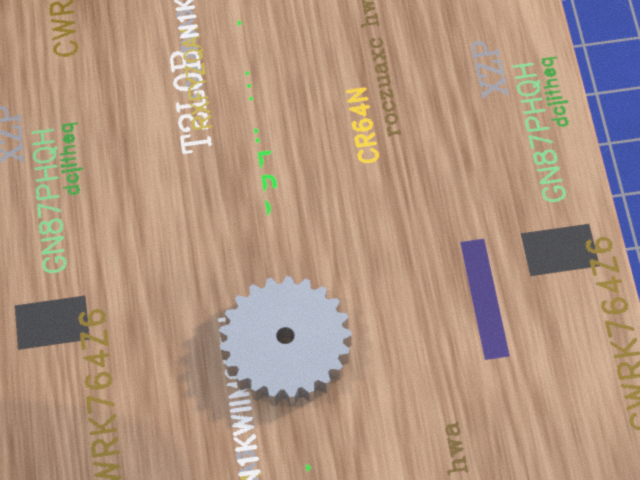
2.4 cm wide hole, the gear located at (291, 360) pass or not
True or false? Answer: false
Estimate the distance between the camera and the gear located at (291, 360). In cm, please. Just the number. Answer: 69.0
